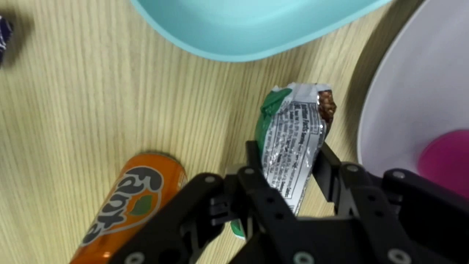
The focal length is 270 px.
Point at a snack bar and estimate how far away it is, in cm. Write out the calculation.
Location: (296, 117)
Edge pixels: (256, 128), (318, 152)
Apparent span = √((318 - 256)² + (152 - 128)²) = 66 px
Physical span ≈ 3.8 cm
Depth = focal length × physical span / apparent span = 270 × 3.8 / 66 = 15.5 cm
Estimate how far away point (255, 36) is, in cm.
17.3
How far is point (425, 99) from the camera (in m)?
0.201
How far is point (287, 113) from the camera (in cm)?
15.1
